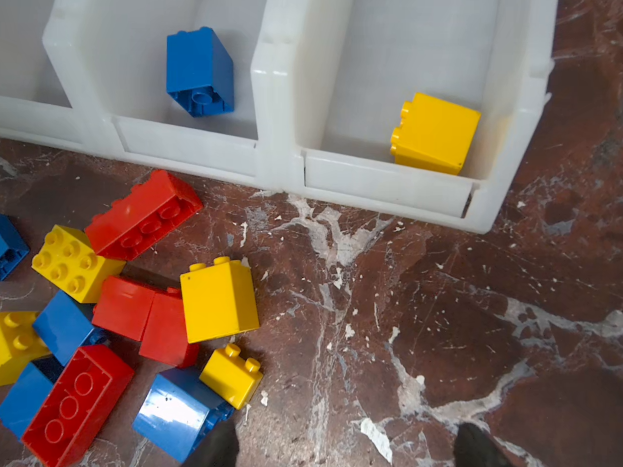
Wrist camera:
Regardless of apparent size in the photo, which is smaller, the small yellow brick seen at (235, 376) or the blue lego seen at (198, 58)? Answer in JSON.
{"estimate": "small yellow brick"}
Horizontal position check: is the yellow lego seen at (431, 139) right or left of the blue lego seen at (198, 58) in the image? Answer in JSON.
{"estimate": "right"}
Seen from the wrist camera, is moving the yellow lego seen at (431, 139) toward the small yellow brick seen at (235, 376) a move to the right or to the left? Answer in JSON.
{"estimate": "left"}
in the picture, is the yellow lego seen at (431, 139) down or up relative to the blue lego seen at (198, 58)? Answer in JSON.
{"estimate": "down"}
